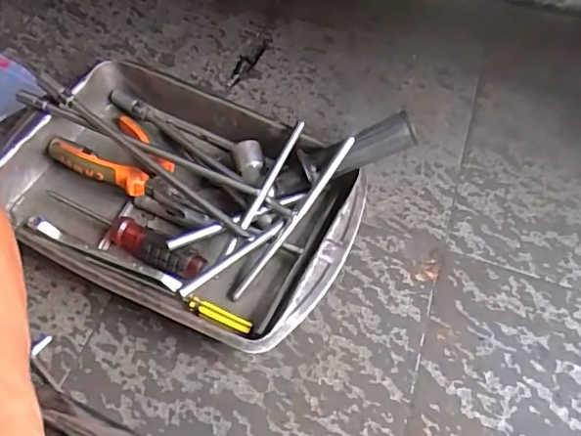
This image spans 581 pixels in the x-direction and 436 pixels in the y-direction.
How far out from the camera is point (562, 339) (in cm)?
54.7

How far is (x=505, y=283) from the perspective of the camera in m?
0.58

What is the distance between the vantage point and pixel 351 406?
0.50 m

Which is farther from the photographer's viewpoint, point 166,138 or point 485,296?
point 166,138

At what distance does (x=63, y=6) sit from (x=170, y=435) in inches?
23.64

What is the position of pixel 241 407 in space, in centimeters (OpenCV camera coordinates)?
(-4.4, 16.7, 49.5)

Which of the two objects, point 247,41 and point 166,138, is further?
point 247,41

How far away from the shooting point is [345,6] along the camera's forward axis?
2.667 ft

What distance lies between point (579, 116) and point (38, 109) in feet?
2.15

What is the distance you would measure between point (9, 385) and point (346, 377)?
34.8cm

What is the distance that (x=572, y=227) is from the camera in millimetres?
617

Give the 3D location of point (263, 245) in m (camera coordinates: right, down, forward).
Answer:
(-0.027, 0.028, 0.558)

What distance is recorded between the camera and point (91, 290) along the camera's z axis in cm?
54.8

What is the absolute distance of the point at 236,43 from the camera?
74.5 centimetres

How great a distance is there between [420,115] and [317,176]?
0.19 metres

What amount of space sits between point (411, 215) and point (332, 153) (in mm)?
115

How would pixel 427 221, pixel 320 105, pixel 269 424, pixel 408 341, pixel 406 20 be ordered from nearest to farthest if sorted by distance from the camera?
pixel 269 424 < pixel 408 341 < pixel 427 221 < pixel 320 105 < pixel 406 20

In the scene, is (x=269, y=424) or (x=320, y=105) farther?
(x=320, y=105)

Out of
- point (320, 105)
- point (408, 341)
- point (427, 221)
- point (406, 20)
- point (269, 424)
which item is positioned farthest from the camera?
point (406, 20)

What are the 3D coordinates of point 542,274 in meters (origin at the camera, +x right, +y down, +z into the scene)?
(0.262, 0.059, 0.584)

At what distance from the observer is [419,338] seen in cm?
54.2

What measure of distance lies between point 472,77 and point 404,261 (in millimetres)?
303

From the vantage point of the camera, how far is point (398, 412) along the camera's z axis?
503 millimetres
